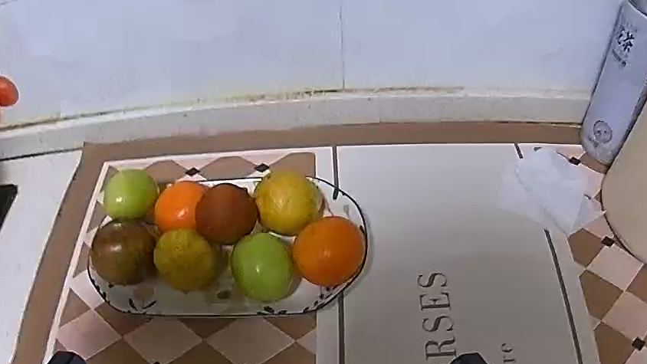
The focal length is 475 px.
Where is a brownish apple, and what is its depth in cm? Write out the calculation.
Location: (121, 252)
Endpoints: (122, 222), (122, 285)
Size in the image = 285 - 222 = 63 px
Actual size ≈ 5.8 cm
Depth = focal length · actual size / size in the image = 475 · 5.8 / 63 = 43.7 cm
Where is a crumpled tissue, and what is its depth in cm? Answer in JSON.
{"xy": [545, 188], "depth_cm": 44.9}
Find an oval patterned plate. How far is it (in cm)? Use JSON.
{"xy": [132, 304], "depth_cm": 42.9}
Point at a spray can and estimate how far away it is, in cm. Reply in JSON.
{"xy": [630, 65], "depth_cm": 36.7}
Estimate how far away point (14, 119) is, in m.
0.581
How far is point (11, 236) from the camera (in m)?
0.531
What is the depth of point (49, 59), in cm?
50.3
